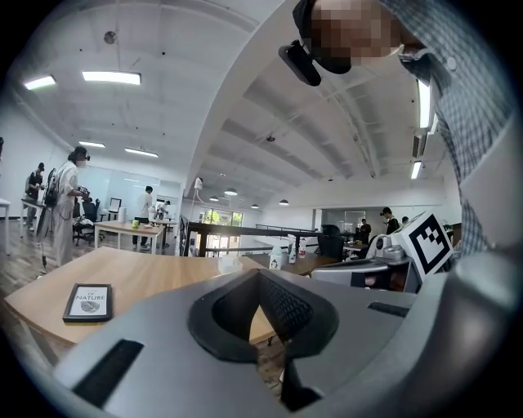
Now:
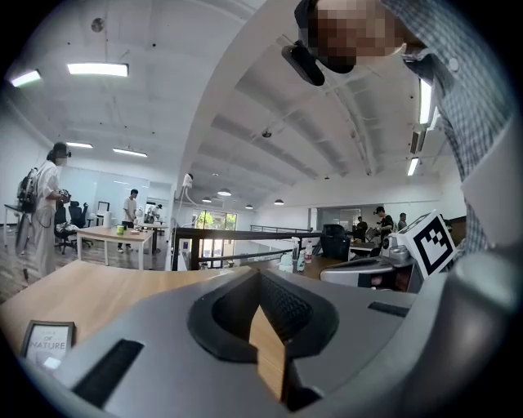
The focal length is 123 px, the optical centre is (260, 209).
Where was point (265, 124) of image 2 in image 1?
[269, 129]
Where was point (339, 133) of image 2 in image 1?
[342, 136]
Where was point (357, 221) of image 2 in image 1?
[361, 223]
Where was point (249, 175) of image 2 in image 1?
[255, 175]
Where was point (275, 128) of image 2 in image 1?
[280, 132]
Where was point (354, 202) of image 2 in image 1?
[358, 204]
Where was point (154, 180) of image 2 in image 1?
[164, 178]
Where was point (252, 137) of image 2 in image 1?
[258, 140]
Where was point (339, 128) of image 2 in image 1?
[342, 132]
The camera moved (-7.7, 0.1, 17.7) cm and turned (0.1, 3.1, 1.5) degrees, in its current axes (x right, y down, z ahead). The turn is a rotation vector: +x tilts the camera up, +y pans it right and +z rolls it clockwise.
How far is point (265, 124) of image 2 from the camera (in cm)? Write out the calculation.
Match in image 1: (269, 129)
Lens distortion: too large to triangulate
Estimated depth ≈ 292.2 cm
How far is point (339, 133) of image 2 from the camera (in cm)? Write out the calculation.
Match in image 1: (342, 136)
Lens distortion: too large to triangulate
Estimated depth ≈ 268.5 cm
